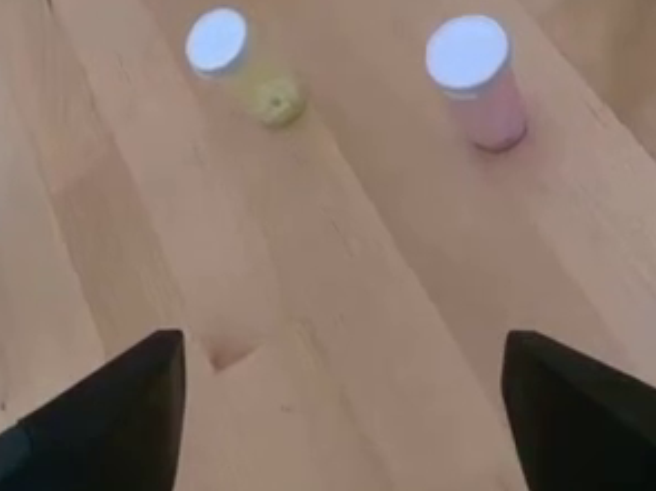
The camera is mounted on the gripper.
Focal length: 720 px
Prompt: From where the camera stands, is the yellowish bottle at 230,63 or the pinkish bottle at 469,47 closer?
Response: The pinkish bottle

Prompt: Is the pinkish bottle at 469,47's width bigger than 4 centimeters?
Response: No

